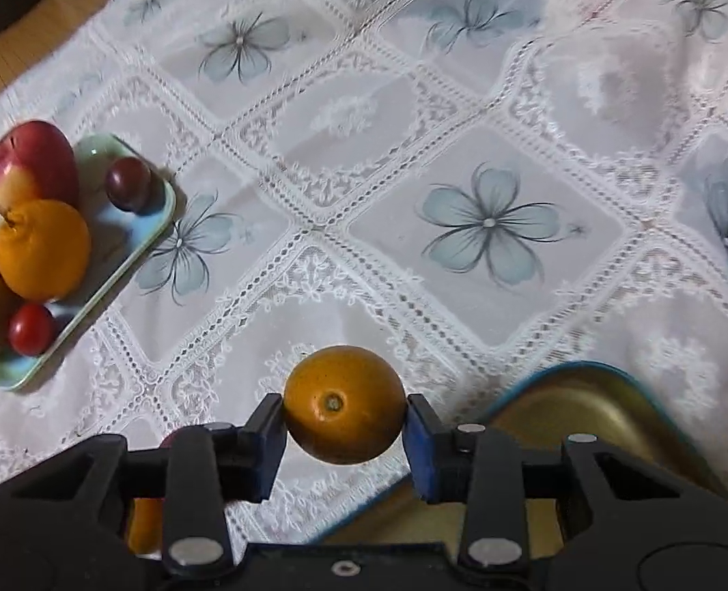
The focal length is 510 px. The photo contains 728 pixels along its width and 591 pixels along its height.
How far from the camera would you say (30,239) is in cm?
25.9

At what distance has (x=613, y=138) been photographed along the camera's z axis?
0.258 metres

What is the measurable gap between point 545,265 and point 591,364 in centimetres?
7.3

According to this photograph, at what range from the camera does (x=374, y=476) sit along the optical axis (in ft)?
0.709

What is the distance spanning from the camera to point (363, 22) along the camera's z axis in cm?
34.9

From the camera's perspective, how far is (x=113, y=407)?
26.2cm

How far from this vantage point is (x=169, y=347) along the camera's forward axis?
27.2cm

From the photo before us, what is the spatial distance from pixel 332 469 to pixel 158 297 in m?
0.150

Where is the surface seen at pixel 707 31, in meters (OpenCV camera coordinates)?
(0.245, -0.185, 0.264)

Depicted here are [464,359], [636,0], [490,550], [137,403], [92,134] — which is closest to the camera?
[490,550]

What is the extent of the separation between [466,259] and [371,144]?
10.0cm

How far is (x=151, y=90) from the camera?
36.7 cm

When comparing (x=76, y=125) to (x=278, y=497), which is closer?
(x=278, y=497)

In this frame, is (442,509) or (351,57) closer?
(442,509)

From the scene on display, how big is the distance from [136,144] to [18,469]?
252 mm

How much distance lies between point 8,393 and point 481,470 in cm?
33.4

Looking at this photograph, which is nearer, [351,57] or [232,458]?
[232,458]

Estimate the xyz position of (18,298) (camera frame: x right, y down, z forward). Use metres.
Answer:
(-0.237, 0.003, 0.292)

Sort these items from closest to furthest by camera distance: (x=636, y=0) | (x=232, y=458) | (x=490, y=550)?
(x=490, y=550), (x=232, y=458), (x=636, y=0)

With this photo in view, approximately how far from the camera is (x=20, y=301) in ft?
0.958

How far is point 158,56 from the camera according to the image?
365 mm

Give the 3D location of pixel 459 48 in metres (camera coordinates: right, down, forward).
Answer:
(0.068, -0.173, 0.323)

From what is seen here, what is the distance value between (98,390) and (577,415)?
0.853 feet
